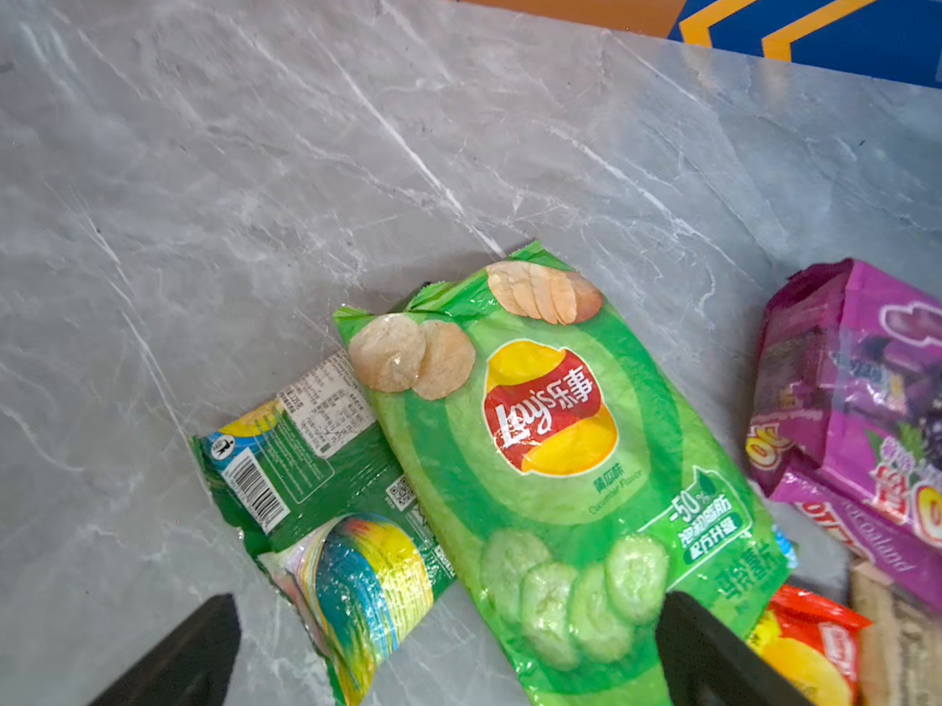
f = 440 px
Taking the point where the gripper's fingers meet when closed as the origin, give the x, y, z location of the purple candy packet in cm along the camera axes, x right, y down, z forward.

(23.0, -2.6, 12.0)

